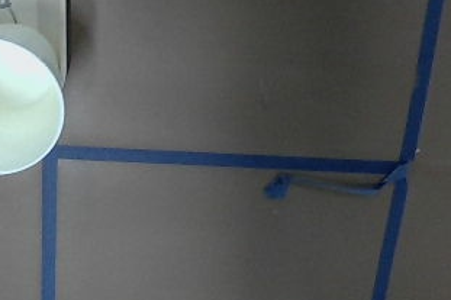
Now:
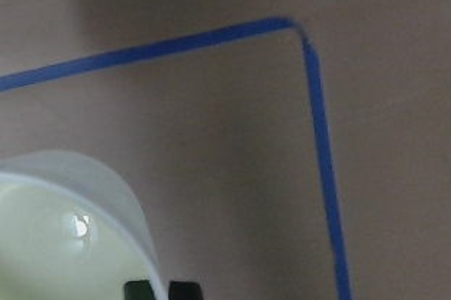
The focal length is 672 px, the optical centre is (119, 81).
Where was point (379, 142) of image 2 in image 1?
out of view
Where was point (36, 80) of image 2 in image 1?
out of view
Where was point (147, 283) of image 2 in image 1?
on the gripper
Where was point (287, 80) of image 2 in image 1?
out of view
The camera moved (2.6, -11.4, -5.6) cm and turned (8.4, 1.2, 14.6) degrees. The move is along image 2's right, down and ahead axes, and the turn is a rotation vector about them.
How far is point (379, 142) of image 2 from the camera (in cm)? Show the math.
Match in image 1: out of view, so can't triangulate
Depth: about 48.2 cm
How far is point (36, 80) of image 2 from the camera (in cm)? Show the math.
Match in image 1: out of view, so can't triangulate
Depth: about 45.7 cm
